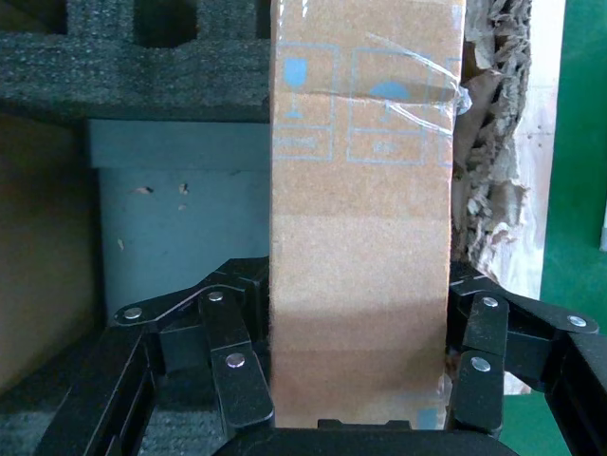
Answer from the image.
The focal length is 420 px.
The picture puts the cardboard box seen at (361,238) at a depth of 4.6 inches.
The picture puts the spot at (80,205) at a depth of 16.6 inches.
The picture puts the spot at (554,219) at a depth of 37.2 inches.
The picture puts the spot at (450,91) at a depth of 4.5 inches.
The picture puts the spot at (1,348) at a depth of 12.8 inches.
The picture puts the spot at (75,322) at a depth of 16.7 inches.
